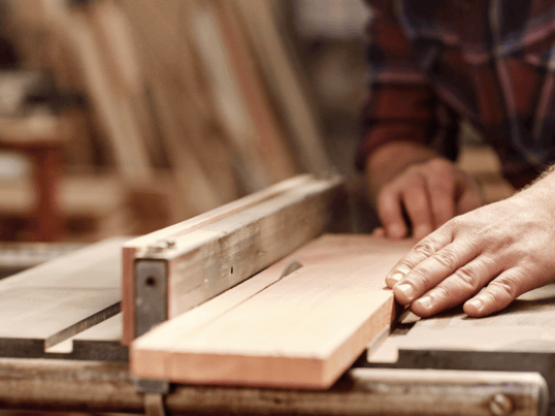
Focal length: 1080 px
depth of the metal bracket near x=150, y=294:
97.6 cm.
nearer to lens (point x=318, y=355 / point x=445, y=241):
Point x=318, y=355.
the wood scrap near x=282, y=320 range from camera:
96.5 cm.
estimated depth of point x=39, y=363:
99.6 cm.
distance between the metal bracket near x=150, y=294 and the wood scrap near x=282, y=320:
12.3 cm.
